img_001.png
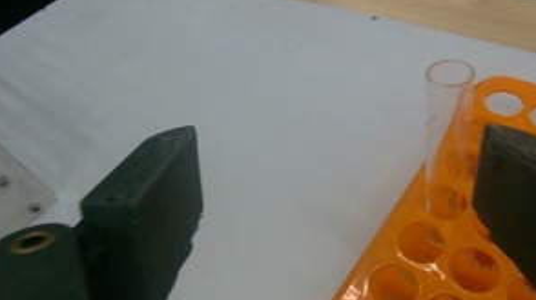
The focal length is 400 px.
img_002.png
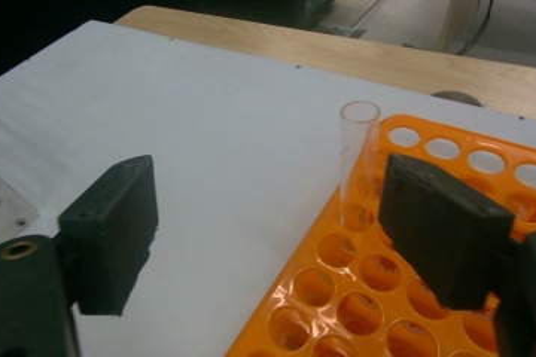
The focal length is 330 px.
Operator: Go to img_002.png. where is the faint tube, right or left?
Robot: right
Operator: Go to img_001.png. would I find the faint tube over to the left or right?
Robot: right
